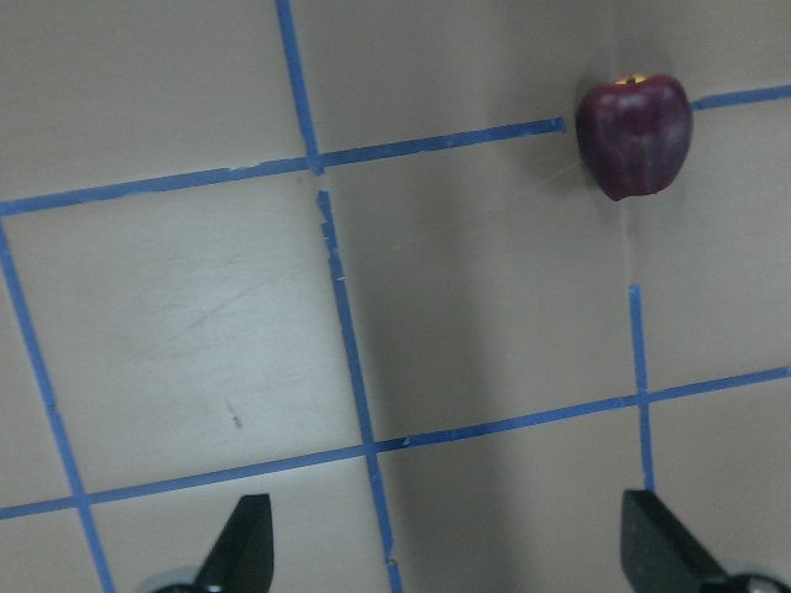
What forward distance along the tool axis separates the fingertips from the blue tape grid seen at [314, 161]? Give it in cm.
approximately 28.6 centimetres
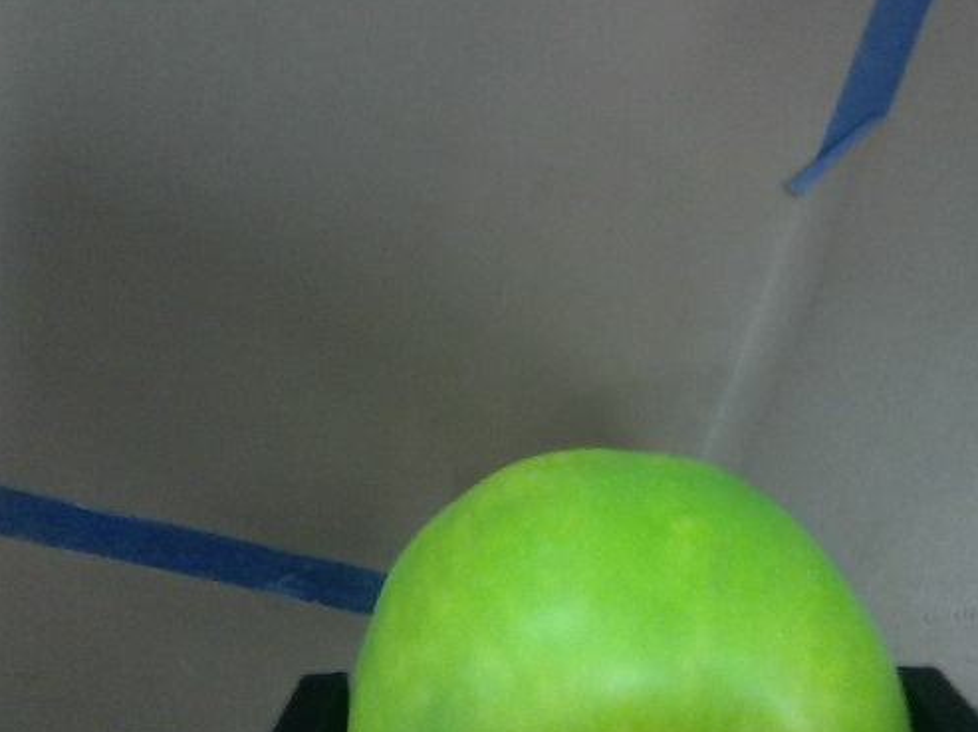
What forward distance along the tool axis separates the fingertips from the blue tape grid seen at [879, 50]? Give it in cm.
approximately 1.7 centimetres
